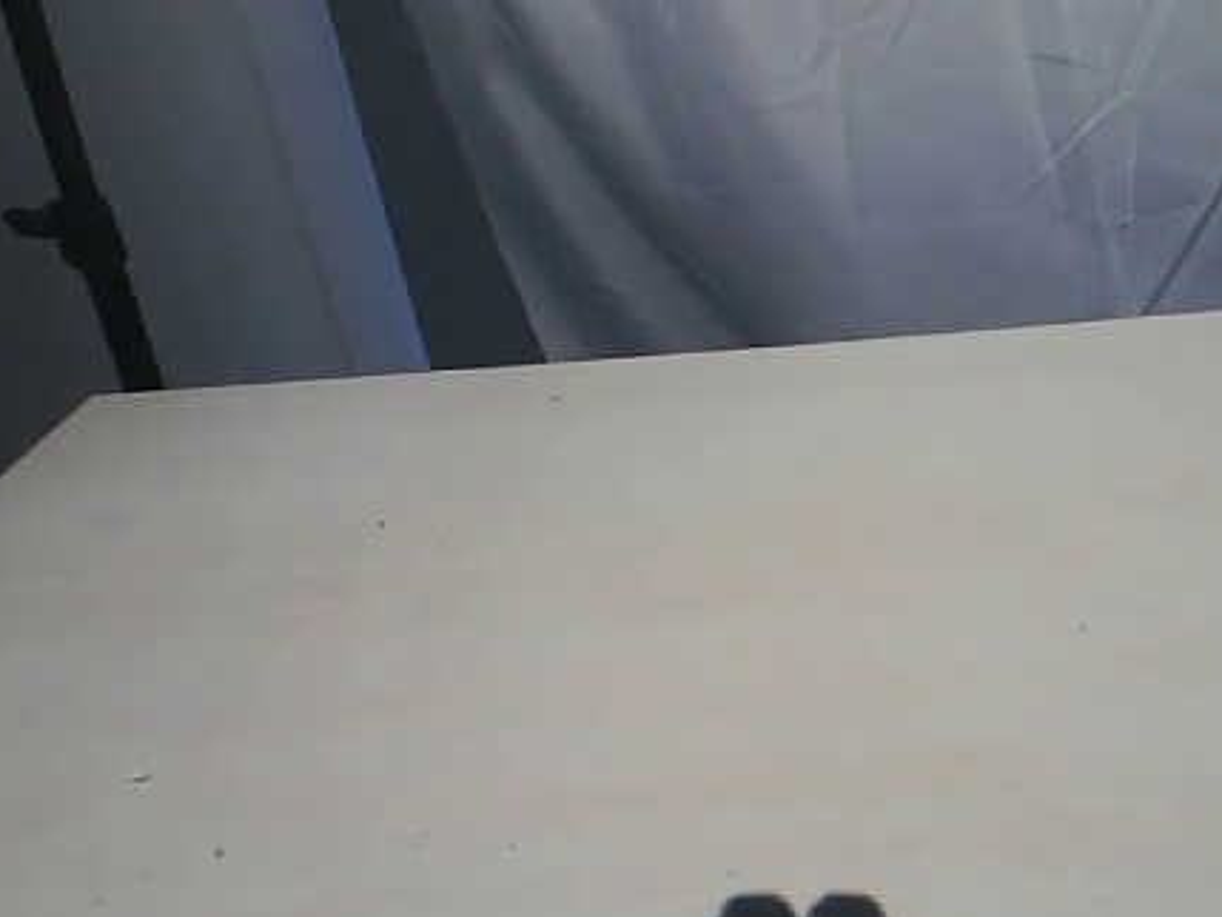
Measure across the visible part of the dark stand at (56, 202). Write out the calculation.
Real size ≈ 5.3 cm
Endpoints: (4, 221), (98, 188)
Size in the image = √((98 − 4)² + (221 − 188)²) = 100 px
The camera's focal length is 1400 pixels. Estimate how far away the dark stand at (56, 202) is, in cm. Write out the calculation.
Distance = focal length × real size ÷ size in the image = 1400 × 5.3 ÷ 100 = 74.2 cm
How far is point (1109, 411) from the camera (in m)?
0.58
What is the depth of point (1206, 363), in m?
0.61
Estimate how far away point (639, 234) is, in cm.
88.3
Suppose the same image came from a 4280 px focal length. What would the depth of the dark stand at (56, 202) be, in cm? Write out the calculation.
Distance = focal length × real size ÷ size in the image = 4280 × 5.3 ÷ 100 = 226.8 cm
